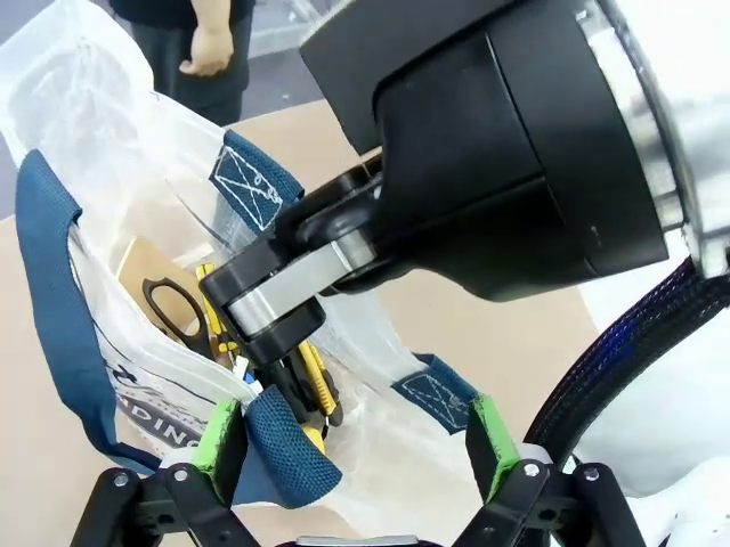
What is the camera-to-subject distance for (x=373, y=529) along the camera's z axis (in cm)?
40.1

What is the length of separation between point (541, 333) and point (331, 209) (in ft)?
1.81

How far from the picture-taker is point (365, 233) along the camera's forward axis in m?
0.10

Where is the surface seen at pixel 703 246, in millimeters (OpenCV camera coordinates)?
(67, -10, 65)

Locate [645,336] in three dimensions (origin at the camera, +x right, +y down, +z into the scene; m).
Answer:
(0.095, 0.015, 0.122)

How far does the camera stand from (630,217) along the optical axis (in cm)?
6.9

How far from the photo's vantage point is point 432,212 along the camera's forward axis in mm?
89

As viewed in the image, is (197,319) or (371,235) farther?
(197,319)

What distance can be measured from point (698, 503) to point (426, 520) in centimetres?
49.8

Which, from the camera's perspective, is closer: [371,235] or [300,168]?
[371,235]

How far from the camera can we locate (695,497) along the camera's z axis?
0.49 m

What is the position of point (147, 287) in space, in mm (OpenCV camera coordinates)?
(-228, -7, 373)

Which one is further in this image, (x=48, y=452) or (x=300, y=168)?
(x=300, y=168)

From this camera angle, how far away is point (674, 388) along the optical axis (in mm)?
637

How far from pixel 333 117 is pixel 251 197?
0.41 metres

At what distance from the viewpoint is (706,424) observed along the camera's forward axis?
575mm

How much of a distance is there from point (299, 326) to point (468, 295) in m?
0.46

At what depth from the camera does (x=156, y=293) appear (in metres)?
0.38

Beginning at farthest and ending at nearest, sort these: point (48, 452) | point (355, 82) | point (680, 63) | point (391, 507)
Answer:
1. point (391, 507)
2. point (48, 452)
3. point (355, 82)
4. point (680, 63)

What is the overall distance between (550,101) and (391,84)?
0.04 meters

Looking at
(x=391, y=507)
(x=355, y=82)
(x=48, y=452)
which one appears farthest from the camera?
(x=391, y=507)

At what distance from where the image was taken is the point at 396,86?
84 mm
